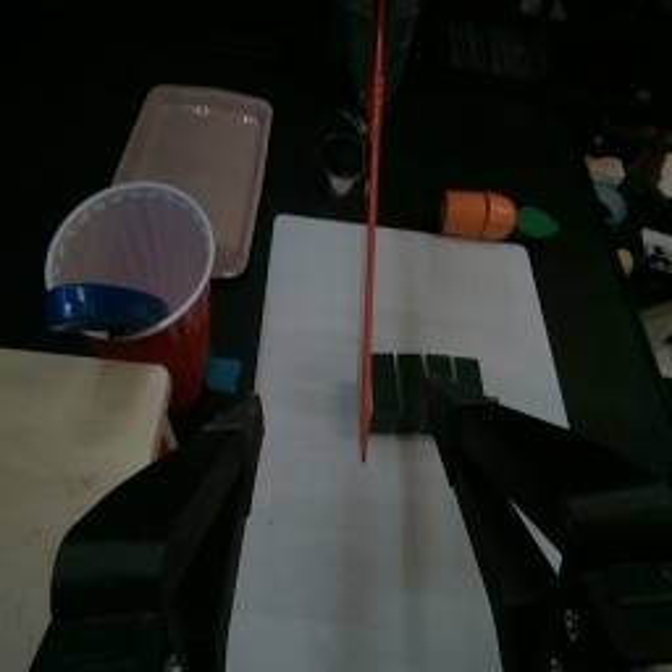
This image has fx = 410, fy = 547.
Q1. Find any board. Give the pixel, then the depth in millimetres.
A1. (342, 290), 417 mm

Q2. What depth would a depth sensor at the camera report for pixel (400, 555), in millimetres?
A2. 309 mm.

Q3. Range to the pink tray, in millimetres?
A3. 498 mm.

